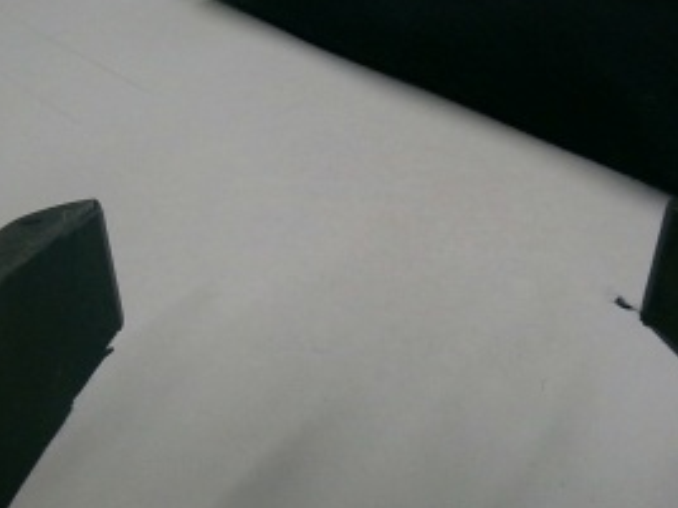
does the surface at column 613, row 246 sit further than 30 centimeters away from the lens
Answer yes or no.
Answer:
no
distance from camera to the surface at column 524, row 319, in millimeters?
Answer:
151
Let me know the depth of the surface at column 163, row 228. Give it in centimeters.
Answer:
17.0
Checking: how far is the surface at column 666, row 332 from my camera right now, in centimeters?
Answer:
8.4
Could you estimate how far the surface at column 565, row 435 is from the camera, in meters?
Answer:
0.128
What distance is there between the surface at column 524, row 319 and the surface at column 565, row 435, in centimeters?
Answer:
3.4
